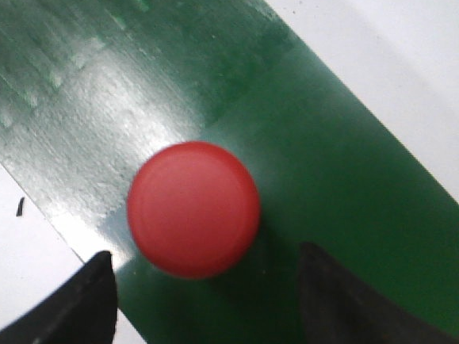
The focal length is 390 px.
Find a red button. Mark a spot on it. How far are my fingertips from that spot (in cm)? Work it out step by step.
Where the fingertips would meet: at (213, 277), depth ≈ 11.7 cm
Red button: at (193, 201), depth ≈ 12.0 cm
Ahead = object depth − fingertip depth = 12.0 − 11.7 = 0.3 cm
Right of the fingertips ≈ -0.6 cm
Down from the fingertips ≈ -2.2 cm
Total distance = √(ahead² + right² + down²) = √(0.3² + (-0.6)² + (-2.2)²) = 2.3 cm
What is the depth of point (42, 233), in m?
0.25
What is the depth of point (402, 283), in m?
0.18
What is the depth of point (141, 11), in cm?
19.3
